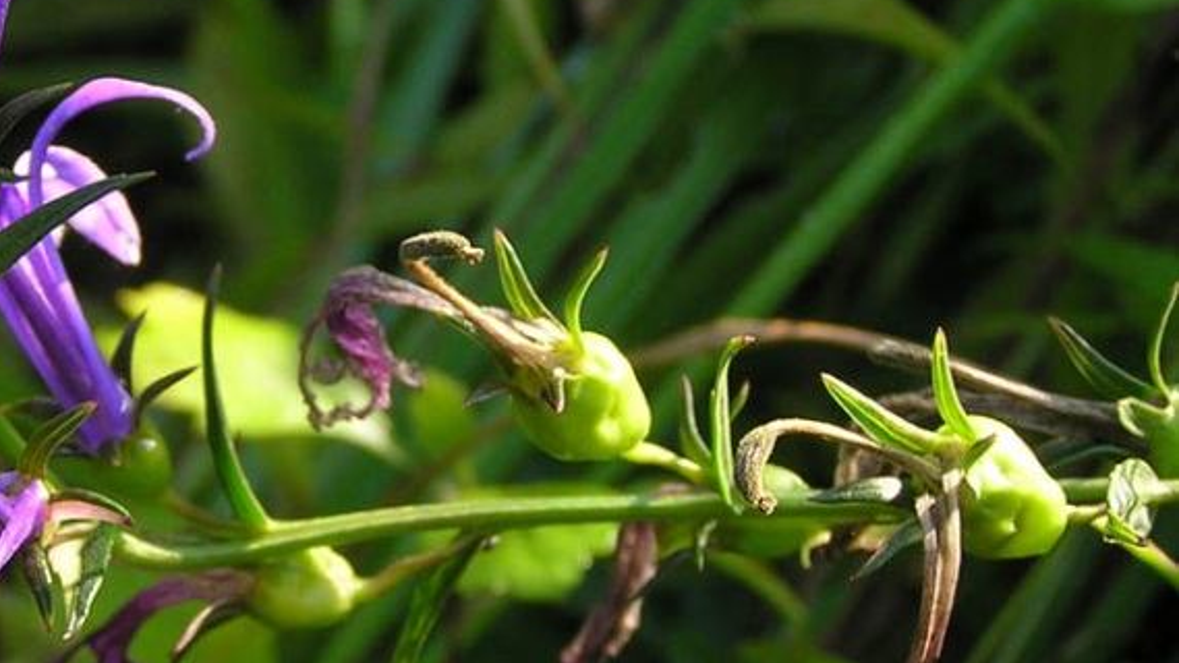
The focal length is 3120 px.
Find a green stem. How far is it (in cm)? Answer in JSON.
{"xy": [477, 519], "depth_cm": 19.1}
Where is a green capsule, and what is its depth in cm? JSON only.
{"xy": [587, 407], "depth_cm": 19.2}
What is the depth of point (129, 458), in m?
0.205
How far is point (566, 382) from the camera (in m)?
0.192
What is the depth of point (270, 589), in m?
0.200
